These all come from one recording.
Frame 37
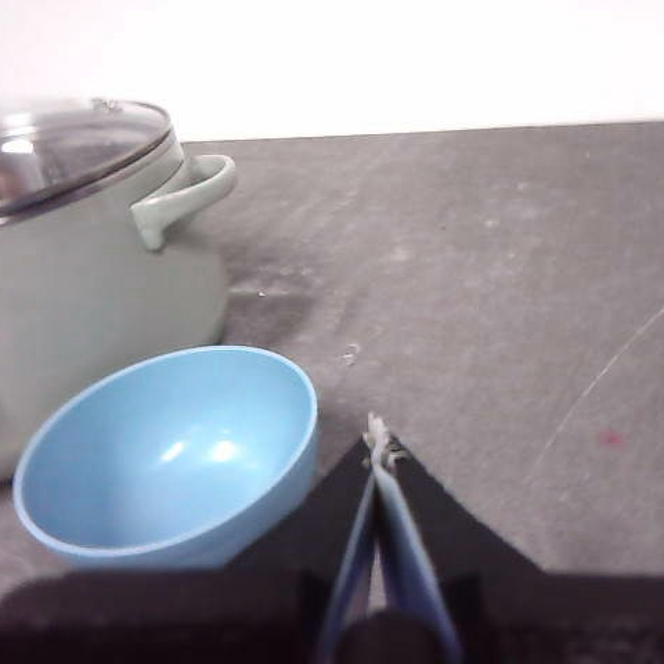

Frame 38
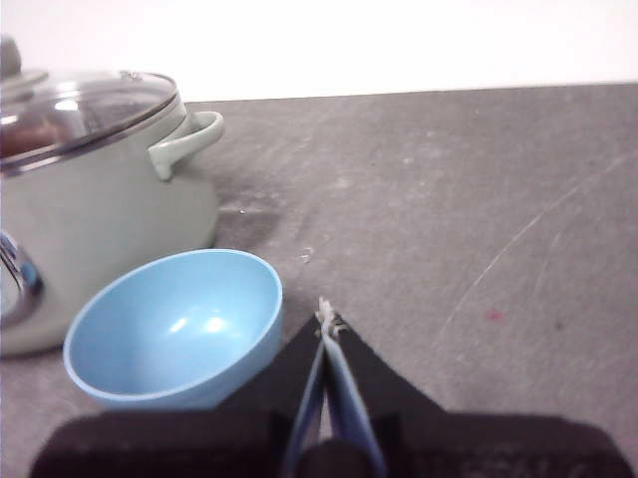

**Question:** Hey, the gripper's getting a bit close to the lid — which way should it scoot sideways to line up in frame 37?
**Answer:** left

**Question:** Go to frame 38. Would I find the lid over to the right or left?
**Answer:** left

